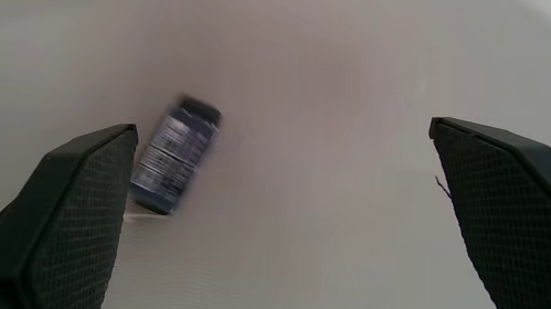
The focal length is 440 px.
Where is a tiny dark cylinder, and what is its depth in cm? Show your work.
Position in the image: (175, 156)
Endpoints: (145, 207), (203, 101)
Apparent size = √((203 − 145)² + (207 − 101)²) = 121 px
True size ≈ 3.2 cm
Depth = focal length × true size / apparent size = 440 × 3.2 / 121 = 11.6 cm
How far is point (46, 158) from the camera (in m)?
0.074
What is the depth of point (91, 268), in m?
0.073
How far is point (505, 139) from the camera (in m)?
0.078
